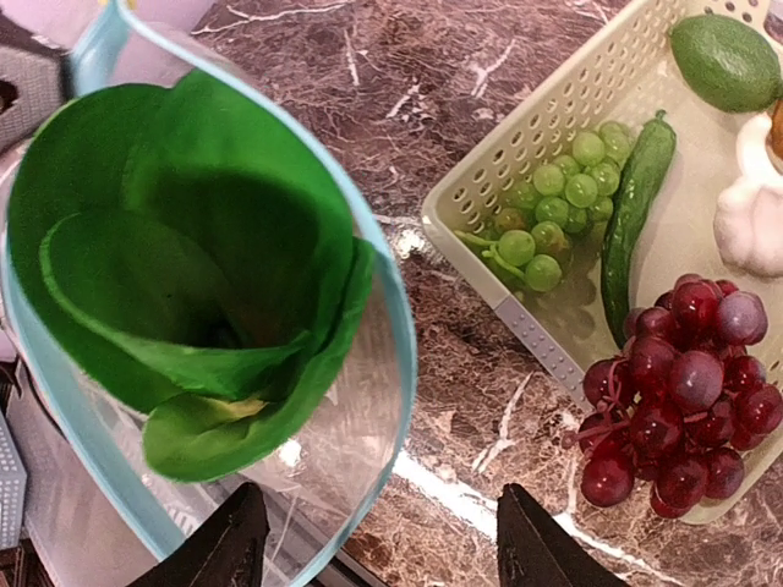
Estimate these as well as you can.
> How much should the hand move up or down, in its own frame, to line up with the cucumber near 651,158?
Up: 2.8 in.
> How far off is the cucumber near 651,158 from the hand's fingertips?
9.5 in.
